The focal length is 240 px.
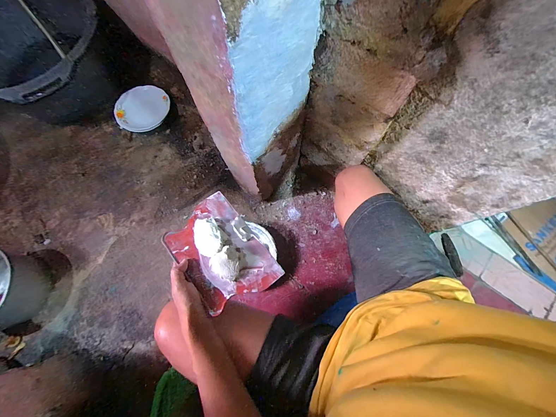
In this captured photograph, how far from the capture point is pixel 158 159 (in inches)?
36.26

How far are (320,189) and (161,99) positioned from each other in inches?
28.45

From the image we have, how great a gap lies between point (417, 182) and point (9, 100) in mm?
1252

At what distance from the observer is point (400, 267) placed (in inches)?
18.96

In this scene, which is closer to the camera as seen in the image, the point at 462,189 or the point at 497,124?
the point at 497,124

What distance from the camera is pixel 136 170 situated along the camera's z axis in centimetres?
90.6

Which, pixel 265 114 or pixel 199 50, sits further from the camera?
pixel 265 114

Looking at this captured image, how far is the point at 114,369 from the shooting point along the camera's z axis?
66.3cm

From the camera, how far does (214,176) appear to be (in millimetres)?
876

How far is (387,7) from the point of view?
29.6 cm

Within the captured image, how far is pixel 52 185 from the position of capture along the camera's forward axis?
865 mm

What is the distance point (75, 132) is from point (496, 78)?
1.247 m

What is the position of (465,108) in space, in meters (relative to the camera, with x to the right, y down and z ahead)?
(0.296, -0.158, 0.381)

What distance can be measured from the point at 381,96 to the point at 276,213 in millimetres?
486

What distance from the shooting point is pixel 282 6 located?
0.877 feet

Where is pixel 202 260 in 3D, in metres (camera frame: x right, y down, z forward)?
(-0.137, 0.095, 0.439)

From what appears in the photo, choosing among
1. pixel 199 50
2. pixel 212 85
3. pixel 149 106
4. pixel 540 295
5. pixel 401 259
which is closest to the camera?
pixel 199 50

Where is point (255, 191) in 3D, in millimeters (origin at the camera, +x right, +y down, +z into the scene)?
(-67, -52, 724)

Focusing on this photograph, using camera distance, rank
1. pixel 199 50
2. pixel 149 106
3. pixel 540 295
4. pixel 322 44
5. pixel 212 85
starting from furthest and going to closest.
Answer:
1. pixel 149 106
2. pixel 540 295
3. pixel 322 44
4. pixel 212 85
5. pixel 199 50

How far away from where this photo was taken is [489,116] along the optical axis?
368mm

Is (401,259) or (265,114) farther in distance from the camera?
(401,259)

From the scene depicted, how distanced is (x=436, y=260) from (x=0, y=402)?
883 mm

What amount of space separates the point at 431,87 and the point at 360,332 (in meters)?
0.418
